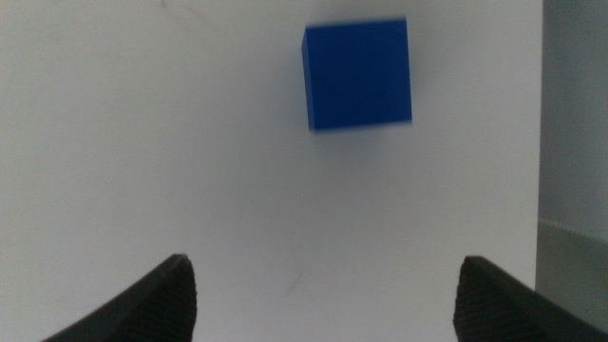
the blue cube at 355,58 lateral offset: 2 centimeters to the right
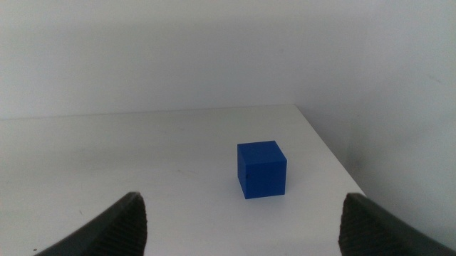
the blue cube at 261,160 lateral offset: 3 centimeters to the right
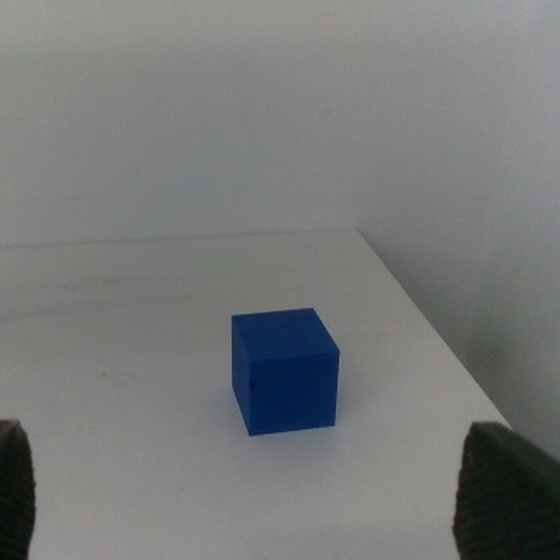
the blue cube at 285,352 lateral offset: 3 centimeters to the right
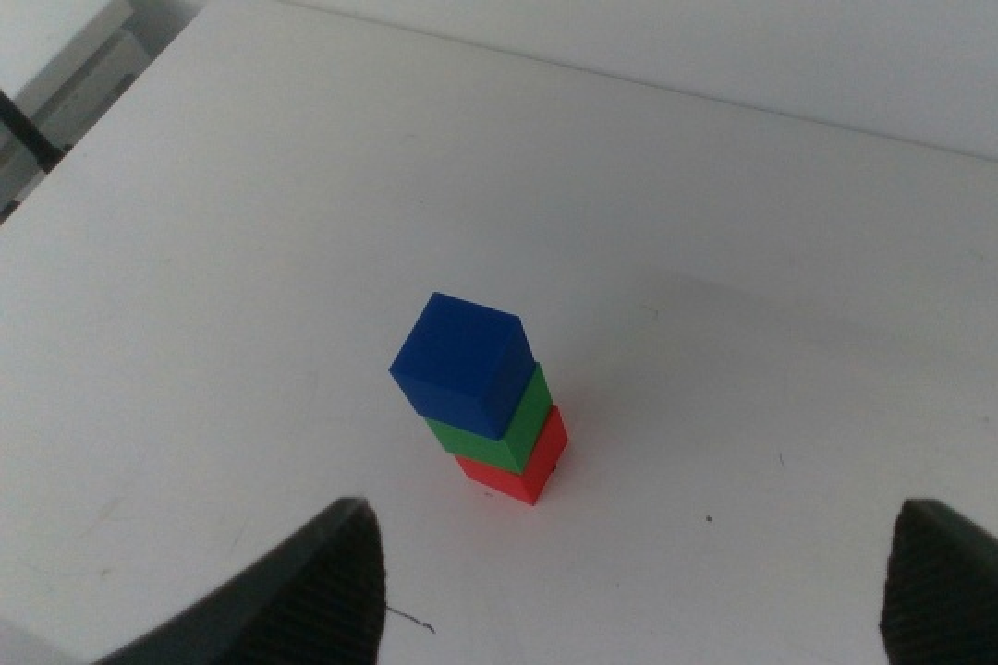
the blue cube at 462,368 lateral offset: 7 centimeters to the left
